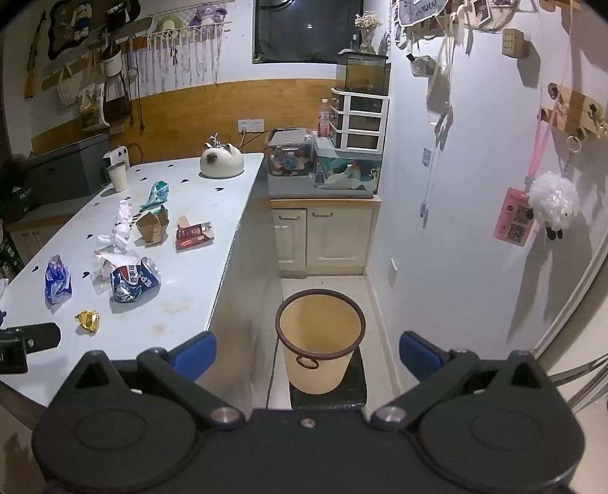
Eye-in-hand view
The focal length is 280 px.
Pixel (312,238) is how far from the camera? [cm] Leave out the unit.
151.9
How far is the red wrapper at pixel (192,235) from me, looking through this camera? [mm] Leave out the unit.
615
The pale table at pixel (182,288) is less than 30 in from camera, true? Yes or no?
yes
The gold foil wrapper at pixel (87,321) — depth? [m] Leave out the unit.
0.394
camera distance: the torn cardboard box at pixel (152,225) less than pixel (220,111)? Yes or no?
yes
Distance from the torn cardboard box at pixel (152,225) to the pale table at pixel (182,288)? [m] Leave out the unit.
0.234
